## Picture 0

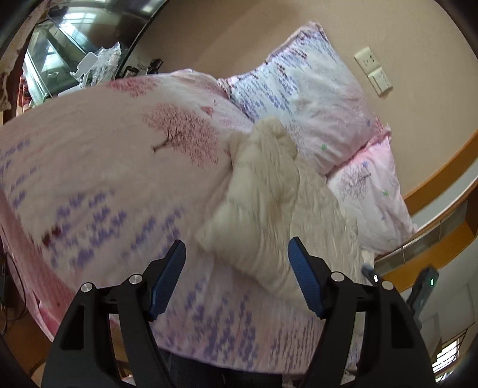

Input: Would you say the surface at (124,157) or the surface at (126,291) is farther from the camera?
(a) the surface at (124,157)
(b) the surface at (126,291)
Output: a
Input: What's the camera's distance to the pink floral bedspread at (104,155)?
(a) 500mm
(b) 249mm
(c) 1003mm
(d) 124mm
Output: d
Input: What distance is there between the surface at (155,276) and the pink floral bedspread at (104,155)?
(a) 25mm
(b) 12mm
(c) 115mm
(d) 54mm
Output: c
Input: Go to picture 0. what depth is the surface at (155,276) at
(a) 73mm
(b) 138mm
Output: a
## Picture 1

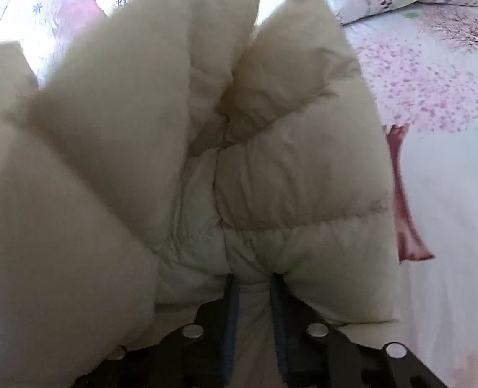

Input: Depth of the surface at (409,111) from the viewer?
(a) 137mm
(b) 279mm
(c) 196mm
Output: a
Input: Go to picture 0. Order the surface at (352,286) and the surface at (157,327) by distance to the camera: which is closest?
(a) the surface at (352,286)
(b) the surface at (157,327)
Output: a
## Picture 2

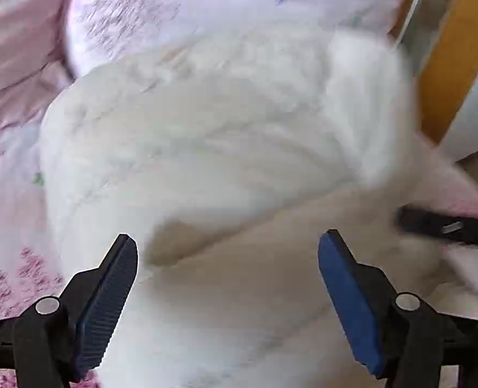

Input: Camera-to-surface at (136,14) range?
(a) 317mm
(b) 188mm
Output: a
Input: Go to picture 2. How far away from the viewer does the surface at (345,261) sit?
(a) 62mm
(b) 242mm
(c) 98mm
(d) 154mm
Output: c
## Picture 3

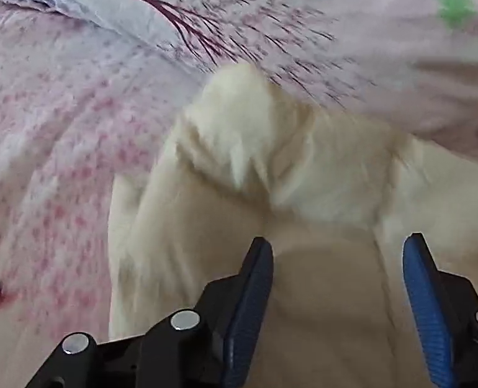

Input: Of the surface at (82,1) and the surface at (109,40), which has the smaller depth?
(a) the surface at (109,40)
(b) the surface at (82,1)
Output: b
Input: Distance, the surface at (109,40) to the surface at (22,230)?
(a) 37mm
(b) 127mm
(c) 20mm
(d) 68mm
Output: b
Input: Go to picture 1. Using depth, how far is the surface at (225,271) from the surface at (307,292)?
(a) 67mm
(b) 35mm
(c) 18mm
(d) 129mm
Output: b
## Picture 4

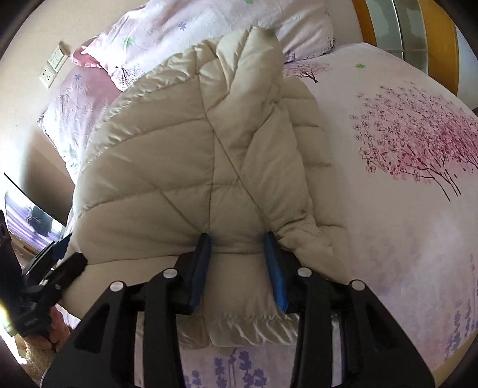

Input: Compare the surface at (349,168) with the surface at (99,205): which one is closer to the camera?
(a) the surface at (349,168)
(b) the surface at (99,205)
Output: b
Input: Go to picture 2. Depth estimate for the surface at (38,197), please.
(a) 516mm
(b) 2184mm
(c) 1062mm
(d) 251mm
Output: d
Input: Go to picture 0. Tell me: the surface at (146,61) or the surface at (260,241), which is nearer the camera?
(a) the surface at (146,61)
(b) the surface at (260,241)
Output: b
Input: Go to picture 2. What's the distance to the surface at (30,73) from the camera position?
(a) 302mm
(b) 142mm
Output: a
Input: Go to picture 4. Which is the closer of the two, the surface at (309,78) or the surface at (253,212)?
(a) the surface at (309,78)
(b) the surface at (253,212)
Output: b
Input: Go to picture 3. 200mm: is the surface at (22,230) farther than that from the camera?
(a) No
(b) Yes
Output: a
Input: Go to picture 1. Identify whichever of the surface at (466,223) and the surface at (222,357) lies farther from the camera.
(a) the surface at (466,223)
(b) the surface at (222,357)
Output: a
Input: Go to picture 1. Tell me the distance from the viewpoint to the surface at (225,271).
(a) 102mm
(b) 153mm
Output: a
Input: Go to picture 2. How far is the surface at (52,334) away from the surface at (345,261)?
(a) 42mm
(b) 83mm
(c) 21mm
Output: b
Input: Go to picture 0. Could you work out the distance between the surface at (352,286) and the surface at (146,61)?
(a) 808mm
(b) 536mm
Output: a
